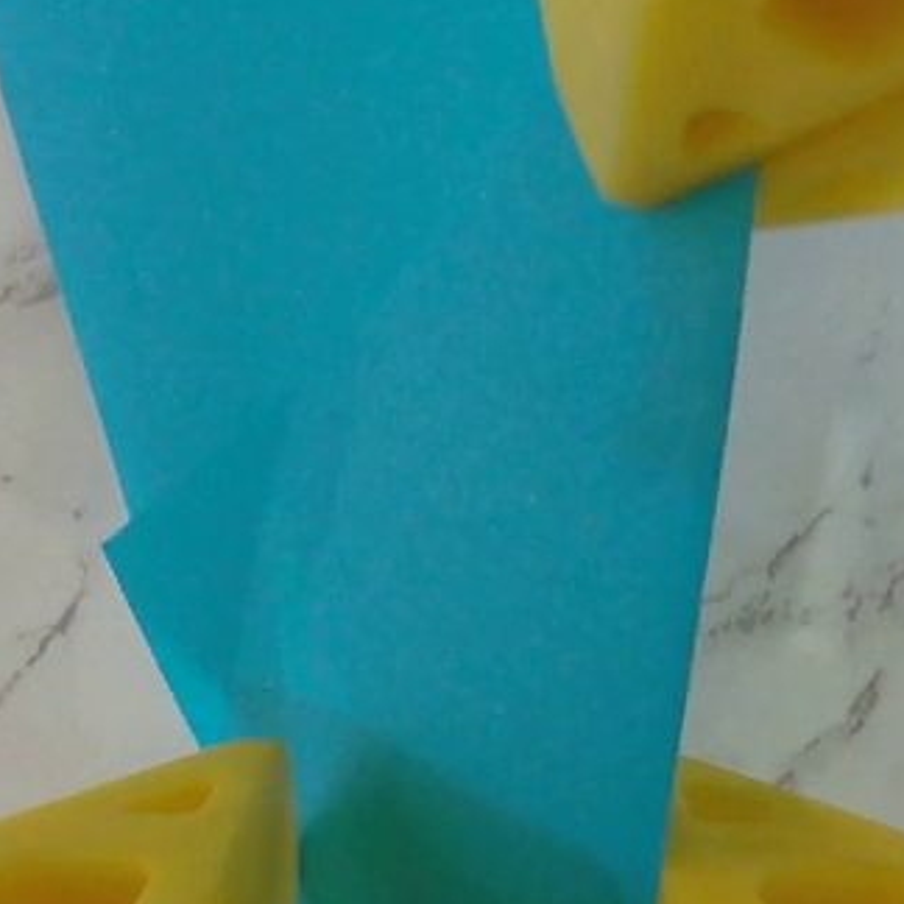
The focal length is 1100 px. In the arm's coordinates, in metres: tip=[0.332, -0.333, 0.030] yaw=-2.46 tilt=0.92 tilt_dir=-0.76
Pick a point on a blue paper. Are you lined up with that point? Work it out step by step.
Blue paper: at (414, 383)
Spot straight below the gripper: (448, 804)
Offset right in the image ≈ -0.002 m
Offset up in the image ≈ 0.037 m
Image right, in the arm's axes = (cos(yaw), sin(yaw)) = (cos(-2.46), sin(-2.46)) = (-0.777, -0.630)
Image up, in the arm's axes = (-sin(yaw), cos(yaw)) = (0.630, -0.777)
Move = offset right · image right + offset up · image up = -0.002 · (-0.777, -0.630) + 0.037 · (0.630, -0.777) = (0.025, -0.027) m
New position = tip + move = (0.332, -0.333) + (0.025, -0.027) = (0.357, -0.360) m
Length of the move = √(0.025² + (-0.027)²) = 0.037 m
Lined up (within 0.02 m)? 0.037 ≥ 0.02, so no
